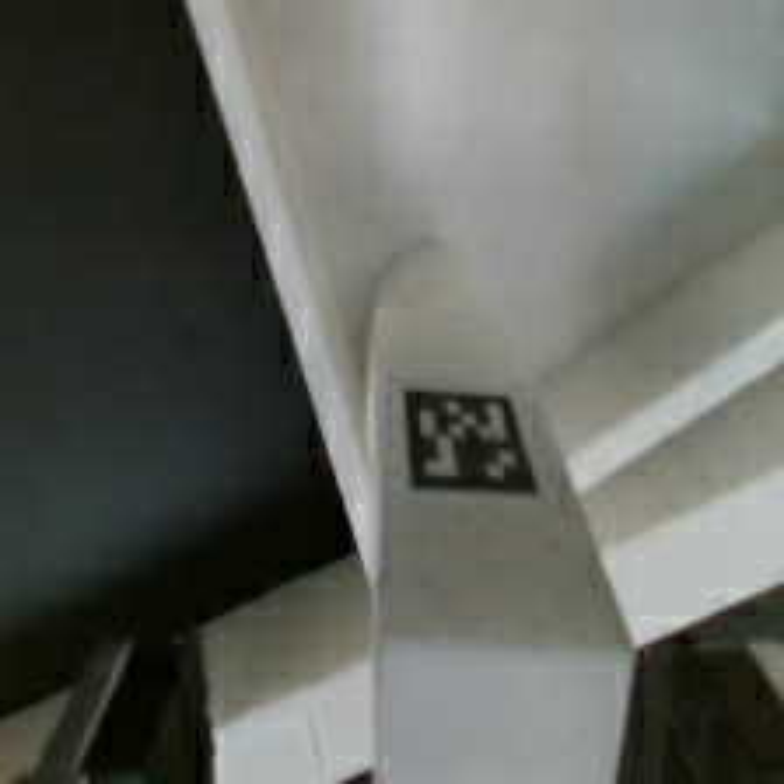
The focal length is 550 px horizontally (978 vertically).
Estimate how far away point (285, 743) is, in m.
0.15
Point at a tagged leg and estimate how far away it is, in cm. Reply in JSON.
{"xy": [467, 449], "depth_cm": 8.9}
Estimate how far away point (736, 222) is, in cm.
14.7
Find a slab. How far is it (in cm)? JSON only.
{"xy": [526, 176], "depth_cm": 14.3}
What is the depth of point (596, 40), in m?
0.14
